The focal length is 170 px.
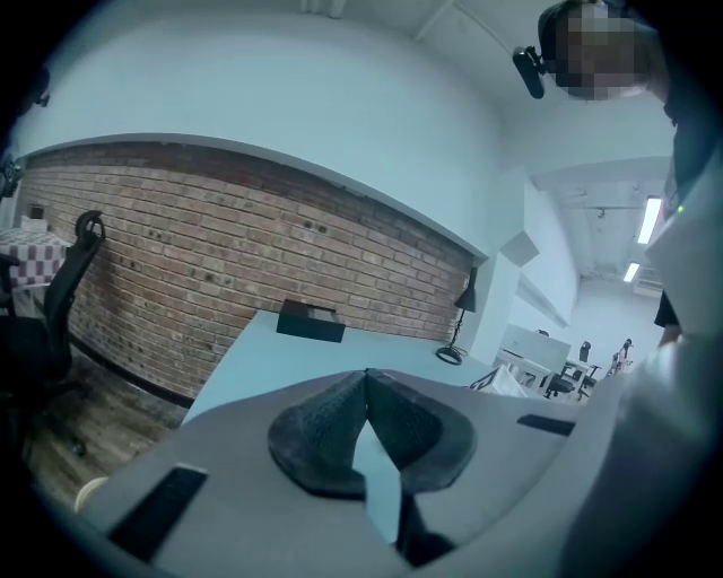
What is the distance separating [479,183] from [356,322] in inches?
47.10

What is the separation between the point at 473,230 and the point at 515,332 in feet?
3.536

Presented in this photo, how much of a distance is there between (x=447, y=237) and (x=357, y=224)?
55.7cm

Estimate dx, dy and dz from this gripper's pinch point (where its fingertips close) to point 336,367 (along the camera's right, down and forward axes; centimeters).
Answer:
(-8.8, 19.1, 37.0)

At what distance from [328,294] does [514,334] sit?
64.96 inches

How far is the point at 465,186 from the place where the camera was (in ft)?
2.857

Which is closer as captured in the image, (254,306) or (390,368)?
(390,368)

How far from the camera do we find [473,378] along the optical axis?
2.034 ft

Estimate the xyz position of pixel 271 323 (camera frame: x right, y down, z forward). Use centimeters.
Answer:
(-36.0, 14.9, 62.3)

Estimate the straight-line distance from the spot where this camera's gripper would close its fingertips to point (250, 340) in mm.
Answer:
505

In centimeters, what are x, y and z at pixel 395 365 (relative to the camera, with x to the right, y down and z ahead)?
(12.4, 29.8, 60.1)

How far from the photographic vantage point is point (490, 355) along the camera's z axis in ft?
3.579

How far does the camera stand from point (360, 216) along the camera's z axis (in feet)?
2.711

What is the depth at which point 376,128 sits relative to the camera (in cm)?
64.4

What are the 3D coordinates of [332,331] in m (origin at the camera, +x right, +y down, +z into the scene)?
(-0.115, 0.174, 0.635)

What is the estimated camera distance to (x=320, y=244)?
30.76 inches

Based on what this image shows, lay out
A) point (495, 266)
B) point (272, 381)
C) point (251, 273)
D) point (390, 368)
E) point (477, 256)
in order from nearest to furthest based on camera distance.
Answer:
point (272, 381)
point (390, 368)
point (251, 273)
point (495, 266)
point (477, 256)

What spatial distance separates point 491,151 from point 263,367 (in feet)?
6.082

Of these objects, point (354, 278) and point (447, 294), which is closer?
point (354, 278)

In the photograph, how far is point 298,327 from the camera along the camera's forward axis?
58.9cm

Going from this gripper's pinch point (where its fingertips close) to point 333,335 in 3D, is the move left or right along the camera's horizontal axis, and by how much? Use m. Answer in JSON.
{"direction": "left", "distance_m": 0.119}

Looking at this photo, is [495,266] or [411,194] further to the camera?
[495,266]

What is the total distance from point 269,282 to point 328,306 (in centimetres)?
30.1

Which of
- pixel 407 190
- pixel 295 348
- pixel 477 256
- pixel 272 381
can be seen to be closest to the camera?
pixel 272 381

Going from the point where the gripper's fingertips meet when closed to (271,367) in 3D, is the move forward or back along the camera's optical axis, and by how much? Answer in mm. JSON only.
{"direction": "forward", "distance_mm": 269}

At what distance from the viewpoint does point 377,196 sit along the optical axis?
752 mm

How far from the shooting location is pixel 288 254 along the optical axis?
29.13 inches
